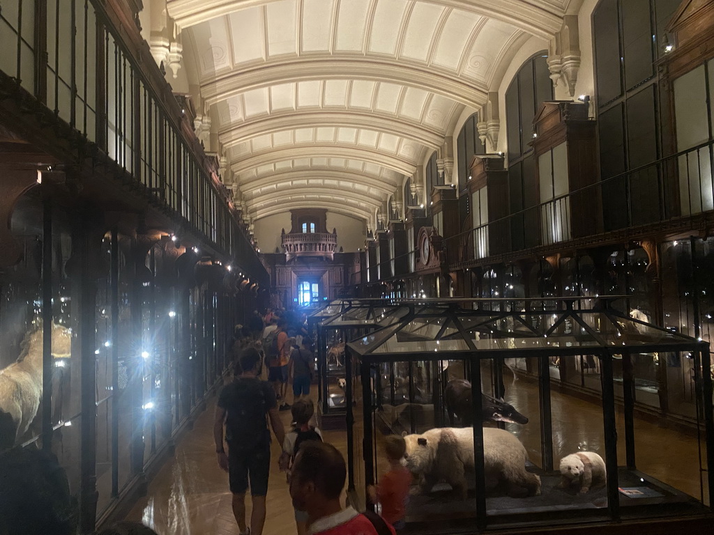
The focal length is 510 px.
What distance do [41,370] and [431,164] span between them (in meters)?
21.4

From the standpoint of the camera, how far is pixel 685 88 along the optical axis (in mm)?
7500

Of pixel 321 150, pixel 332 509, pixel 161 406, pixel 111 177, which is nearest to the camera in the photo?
pixel 332 509

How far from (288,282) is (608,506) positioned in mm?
34615

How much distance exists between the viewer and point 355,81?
18.5 m

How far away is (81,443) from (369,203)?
30.9m

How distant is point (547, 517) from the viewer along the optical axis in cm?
349

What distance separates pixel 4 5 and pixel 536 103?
1273 centimetres

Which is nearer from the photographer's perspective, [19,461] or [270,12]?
[19,461]

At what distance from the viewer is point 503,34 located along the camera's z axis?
1438cm

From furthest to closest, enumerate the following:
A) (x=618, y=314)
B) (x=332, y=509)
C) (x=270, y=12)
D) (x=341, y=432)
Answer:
(x=270, y=12) > (x=341, y=432) > (x=618, y=314) > (x=332, y=509)

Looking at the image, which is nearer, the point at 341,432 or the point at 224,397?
the point at 224,397

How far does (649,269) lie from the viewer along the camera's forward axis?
7.34 metres

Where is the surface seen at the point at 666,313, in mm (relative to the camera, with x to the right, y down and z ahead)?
(4409, 660, 7316)

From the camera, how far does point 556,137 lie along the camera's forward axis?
36.1 ft

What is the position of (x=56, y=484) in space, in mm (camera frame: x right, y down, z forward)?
(-1171, 847, 2006)

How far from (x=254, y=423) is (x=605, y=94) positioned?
990cm

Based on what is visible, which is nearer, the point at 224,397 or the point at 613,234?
the point at 224,397

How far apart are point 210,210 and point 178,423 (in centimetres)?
469

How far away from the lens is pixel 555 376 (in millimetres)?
9953

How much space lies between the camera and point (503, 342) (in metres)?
3.85

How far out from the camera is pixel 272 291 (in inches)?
1457

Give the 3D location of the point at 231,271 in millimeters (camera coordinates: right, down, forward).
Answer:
(-2891, 88, 11812)
